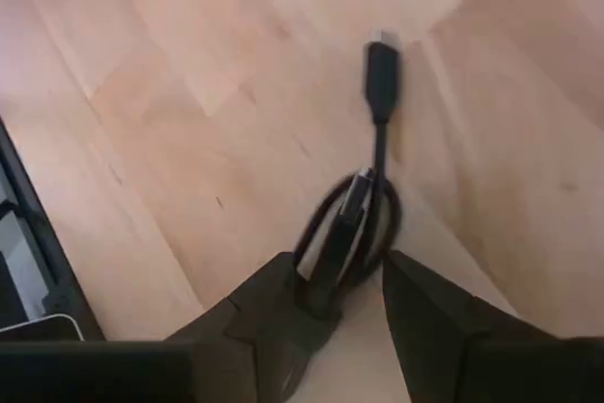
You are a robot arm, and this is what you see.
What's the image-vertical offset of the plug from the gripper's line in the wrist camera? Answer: up: 2.4 inches
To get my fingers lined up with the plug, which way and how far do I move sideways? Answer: right: 0.5 inches
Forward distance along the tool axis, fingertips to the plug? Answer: 1.2 inches
